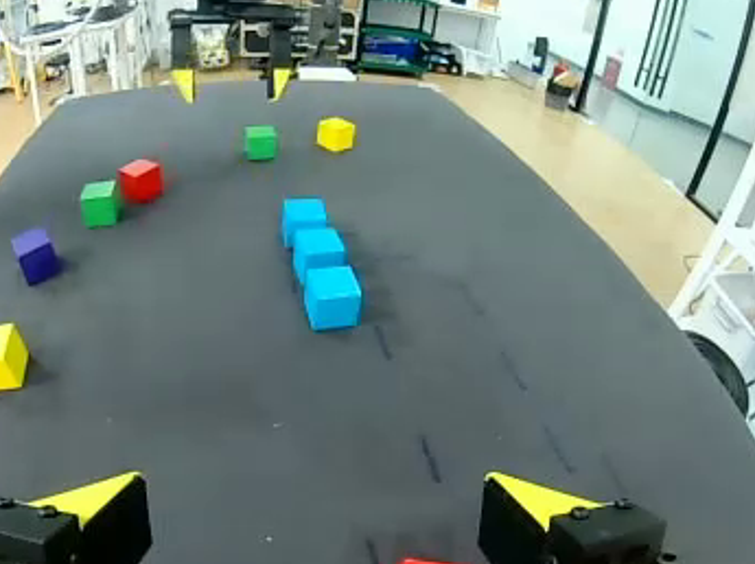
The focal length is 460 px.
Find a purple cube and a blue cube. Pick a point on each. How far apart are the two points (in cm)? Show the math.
Purple cube: pixel (38, 256), depth ≈ 30.1 cm
Blue cube: pixel (333, 289), depth ≈ 29.2 cm
Difference across the image ≈ 22.8 cm
Depth difference = 30.1 − 29.2 = 0.9 cm
Straight-line distance = √(difference across the image² + depth difference²) = √(22.8² + 0.9²) = 22.8 cm
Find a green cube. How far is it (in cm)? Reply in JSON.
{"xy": [101, 202], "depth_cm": 35.8}
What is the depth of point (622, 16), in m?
2.836
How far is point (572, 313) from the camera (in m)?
0.345
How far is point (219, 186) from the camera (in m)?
0.433
